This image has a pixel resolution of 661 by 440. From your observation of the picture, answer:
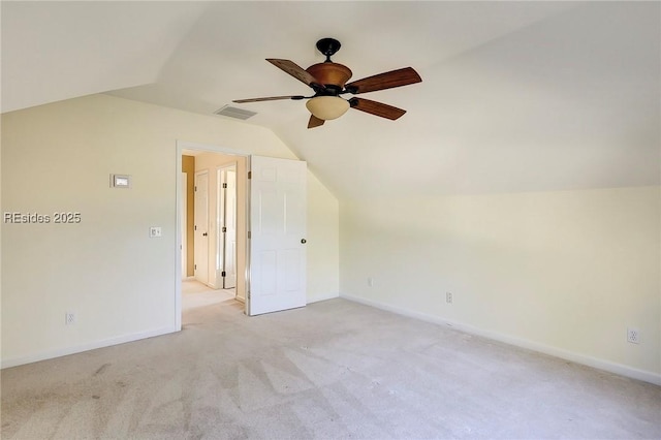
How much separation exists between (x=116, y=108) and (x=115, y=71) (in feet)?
4.39

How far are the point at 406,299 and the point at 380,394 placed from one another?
2.10 meters

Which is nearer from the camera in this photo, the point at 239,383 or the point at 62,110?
the point at 239,383

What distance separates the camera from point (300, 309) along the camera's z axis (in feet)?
15.4

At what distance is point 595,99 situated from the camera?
7.36 ft

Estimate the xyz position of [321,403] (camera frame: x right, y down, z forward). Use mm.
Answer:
(-62, 1288, 2312)

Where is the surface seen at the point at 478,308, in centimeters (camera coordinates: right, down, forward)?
(166, 99, 368)

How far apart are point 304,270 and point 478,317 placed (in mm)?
2381

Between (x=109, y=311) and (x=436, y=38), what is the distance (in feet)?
12.6

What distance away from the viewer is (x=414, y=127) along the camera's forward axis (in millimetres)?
3283

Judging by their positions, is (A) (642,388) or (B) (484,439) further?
(A) (642,388)

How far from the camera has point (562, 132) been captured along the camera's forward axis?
259 centimetres

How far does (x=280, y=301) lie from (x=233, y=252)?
1.93 metres

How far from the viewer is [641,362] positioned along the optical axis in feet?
8.71

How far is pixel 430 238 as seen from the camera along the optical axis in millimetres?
4156

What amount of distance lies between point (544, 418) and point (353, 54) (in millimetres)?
2816

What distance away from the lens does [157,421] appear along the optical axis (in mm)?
2100

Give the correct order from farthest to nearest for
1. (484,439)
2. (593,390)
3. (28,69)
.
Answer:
(593,390) → (484,439) → (28,69)

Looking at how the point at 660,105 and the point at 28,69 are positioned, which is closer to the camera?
the point at 28,69

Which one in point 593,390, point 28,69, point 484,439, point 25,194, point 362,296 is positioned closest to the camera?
point 28,69

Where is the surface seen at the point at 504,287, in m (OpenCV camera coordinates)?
(1.83, 0.71, 3.47)

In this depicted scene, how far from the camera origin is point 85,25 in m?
1.50

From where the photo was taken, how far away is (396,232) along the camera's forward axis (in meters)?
4.57
